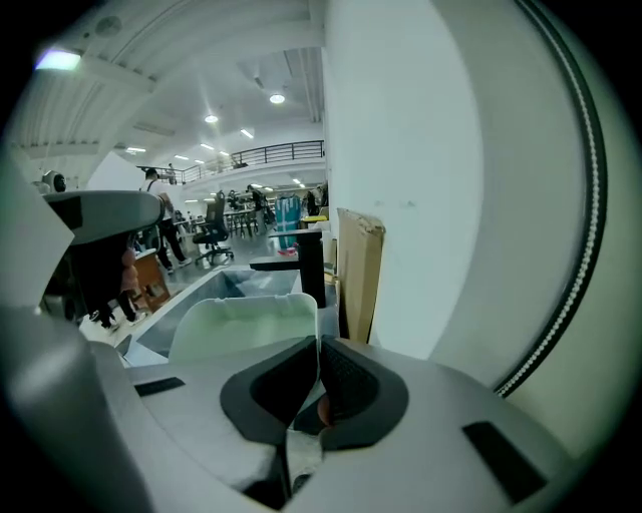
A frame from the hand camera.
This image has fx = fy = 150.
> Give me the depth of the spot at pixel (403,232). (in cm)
Its depth is about 9.4 centimeters.
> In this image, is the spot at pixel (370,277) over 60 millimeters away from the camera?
Yes
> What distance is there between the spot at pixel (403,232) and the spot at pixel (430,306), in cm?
~5.1 centimeters
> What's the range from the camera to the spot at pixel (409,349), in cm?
About 8.2 centimeters from the camera.
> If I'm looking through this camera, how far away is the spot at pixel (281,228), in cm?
Approximately 267.3 centimeters.
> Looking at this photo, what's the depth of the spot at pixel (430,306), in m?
It's about 0.065 meters away.
